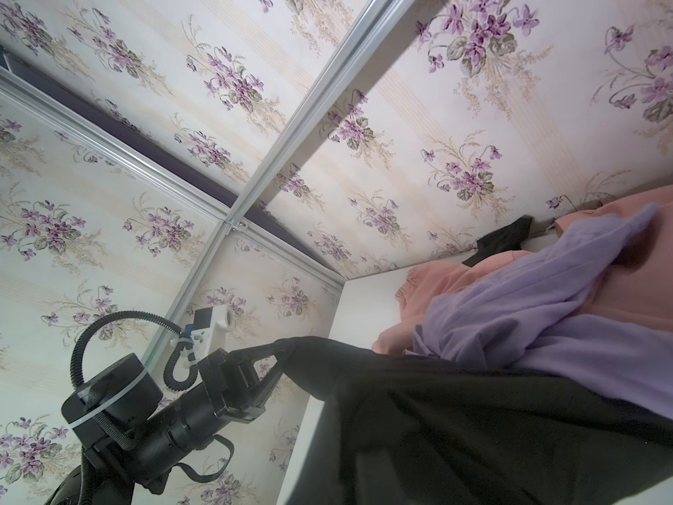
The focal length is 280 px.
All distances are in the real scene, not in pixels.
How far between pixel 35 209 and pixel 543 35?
0.889 metres

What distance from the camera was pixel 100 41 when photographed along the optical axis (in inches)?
20.26

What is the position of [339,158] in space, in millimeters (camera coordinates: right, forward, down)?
(7, 547, -170)

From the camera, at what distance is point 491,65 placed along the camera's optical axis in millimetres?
327

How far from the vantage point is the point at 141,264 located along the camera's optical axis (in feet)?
2.191

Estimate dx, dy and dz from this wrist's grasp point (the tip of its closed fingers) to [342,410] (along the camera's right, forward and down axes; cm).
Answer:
(0.1, 0.4, 0.2)

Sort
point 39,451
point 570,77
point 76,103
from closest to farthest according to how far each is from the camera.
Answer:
point 570,77 → point 39,451 → point 76,103

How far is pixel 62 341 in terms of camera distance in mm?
576

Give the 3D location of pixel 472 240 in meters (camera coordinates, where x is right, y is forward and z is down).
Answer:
(0.268, 0.550, -0.021)

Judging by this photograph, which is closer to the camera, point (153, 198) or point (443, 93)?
point (443, 93)

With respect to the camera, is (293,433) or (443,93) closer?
(443,93)

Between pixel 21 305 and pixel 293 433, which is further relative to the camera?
pixel 293 433

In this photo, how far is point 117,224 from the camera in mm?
657

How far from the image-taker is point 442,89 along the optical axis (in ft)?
1.217

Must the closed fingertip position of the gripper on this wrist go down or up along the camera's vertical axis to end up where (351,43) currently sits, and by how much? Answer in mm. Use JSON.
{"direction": "up", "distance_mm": 255}

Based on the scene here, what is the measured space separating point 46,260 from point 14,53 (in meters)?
0.419

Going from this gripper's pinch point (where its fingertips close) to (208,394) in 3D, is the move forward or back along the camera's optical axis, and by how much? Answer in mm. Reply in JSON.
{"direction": "forward", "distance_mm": 217}

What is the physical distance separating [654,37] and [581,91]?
62 millimetres

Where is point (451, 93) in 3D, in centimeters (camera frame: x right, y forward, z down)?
(15.3, 37.1, -19.8)

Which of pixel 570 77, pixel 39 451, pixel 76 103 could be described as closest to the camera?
pixel 570 77

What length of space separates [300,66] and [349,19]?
0.103 metres

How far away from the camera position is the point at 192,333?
0.385m

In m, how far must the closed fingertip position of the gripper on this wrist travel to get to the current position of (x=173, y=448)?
0.320

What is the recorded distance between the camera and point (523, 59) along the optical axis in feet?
1.022

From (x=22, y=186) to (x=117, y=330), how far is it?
1.067ft

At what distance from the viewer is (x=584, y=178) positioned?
379mm

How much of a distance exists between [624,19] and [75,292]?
92.4cm
